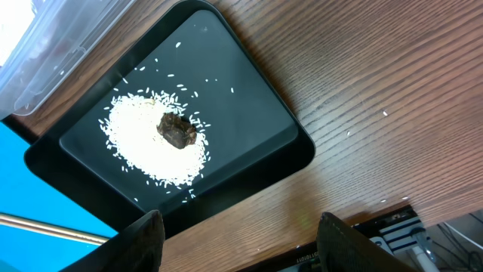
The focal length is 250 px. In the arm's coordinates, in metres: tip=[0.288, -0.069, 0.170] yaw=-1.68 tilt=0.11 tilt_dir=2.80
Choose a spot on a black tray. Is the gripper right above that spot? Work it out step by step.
Black tray: at (260, 148)
Going straight down, the gripper lands at: (245, 79)
Gap right in the picture ≈ 0.019 m
Gap up in the picture ≈ -0.082 m
Picture right, in the arm's axes = (cos(yaw), sin(yaw)) = (cos(-1.68), sin(-1.68)) = (-0.109, -0.994)
Picture up, in the arm's axes = (-sin(yaw), cos(yaw)) = (0.994, -0.109)
Move = gap right * picture right + gap up * picture up = 0.019 * (-0.109, -0.994) + (-0.082) * (0.994, -0.109) = (-0.084, -0.010) m
Goal = tip + move = (0.288, -0.069) + (-0.084, -0.010) = (0.204, -0.079) m
Length of the move = sqrt((-0.084)^2 + (-0.010)^2) = 0.085 m
Lined up (within 0.02 m)? 0.085 >= 0.02, so no
